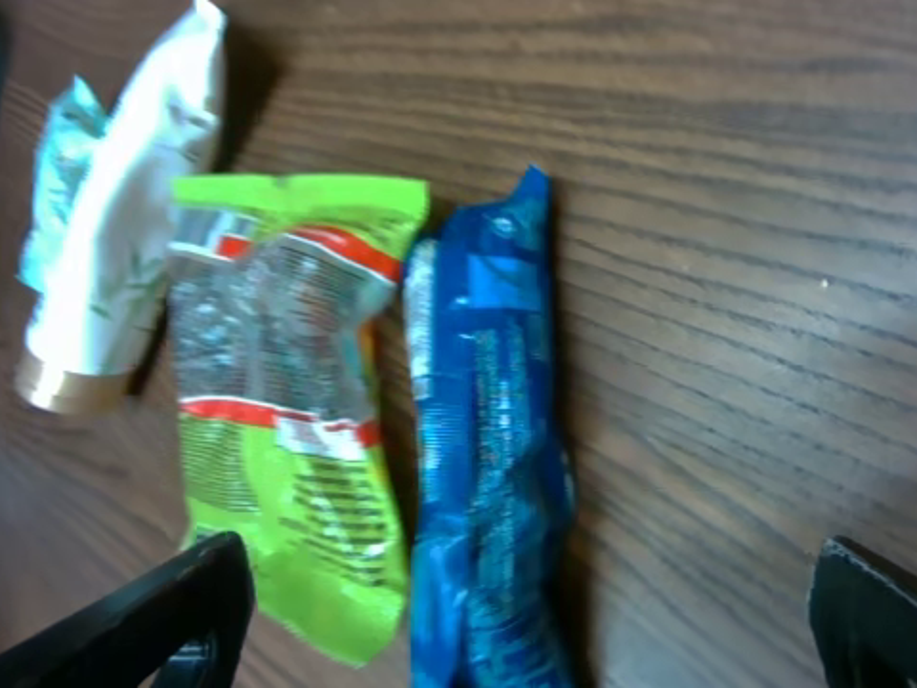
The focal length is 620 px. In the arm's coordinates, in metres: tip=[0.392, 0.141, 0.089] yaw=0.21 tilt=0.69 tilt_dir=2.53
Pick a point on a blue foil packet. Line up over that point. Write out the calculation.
Blue foil packet: at (486, 476)
Where the gripper would land: (693, 479)
Gap right in the picture ≈ -0.045 m
Gap up in the picture ≈ 0.003 m
Picture right, in the arm's axes = (cos(yaw), sin(yaw)) = (cos(0.21), sin(0.21)) = (0.978, 0.208)
Picture up, in the arm's axes = (-sin(yaw), cos(yaw)) = (-0.208, 0.978)
Move = gap right · picture right + gap up · picture up = -0.045 · (0.978, 0.208) + 0.003 · (-0.208, 0.978) = (-0.045, -0.006) m
Target = tip + move = (0.392, 0.141) + (-0.045, -0.006) = (0.347, 0.135) m
Length of the move = √((-0.045)² + (-0.006)²) = 0.045 m
Lined up already (within 0.02 m)? 0.045 ≥ 0.02, so no
